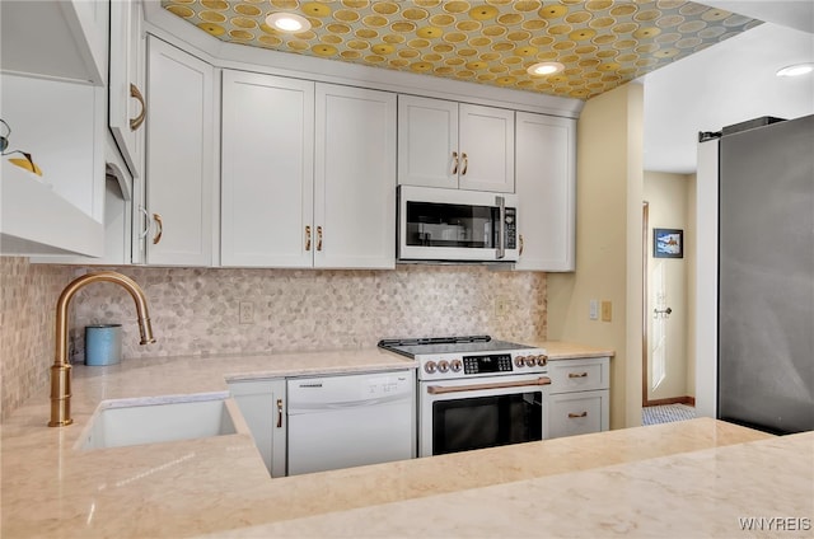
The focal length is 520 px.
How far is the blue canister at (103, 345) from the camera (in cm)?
237.9
